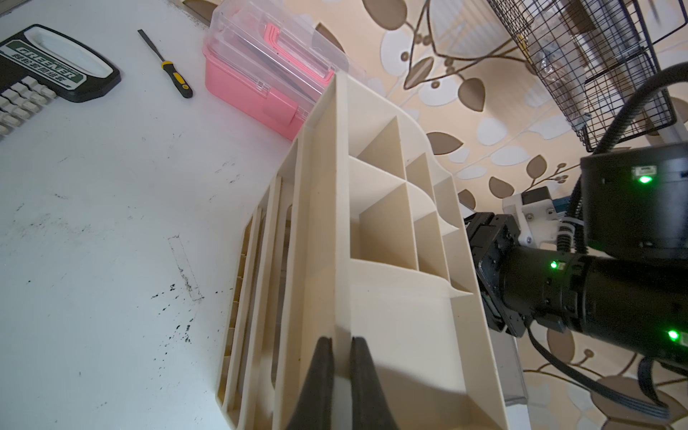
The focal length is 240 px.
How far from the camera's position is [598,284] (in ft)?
0.576

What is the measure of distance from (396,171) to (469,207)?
0.739m

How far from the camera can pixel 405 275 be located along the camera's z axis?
0.147m

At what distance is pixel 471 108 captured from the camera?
54.3 centimetres

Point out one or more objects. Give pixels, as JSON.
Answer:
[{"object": "organiser", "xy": [391, 297]}]

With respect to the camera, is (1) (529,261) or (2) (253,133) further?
(2) (253,133)

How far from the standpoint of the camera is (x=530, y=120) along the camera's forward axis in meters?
0.539

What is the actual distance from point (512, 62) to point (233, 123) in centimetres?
53.3

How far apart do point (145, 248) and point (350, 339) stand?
0.322 meters

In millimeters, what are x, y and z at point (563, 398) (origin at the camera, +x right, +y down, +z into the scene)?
(540, 421, 584)

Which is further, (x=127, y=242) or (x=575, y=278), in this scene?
(x=127, y=242)

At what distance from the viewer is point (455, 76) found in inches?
19.45

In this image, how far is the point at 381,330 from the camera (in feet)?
0.503

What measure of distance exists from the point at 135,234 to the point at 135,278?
0.166 feet

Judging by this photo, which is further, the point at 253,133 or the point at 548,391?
the point at 548,391

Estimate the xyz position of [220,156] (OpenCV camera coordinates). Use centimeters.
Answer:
(-19.8, -8.9, 39.0)

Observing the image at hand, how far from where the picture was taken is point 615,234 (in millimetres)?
161

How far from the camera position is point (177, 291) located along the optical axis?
0.299m
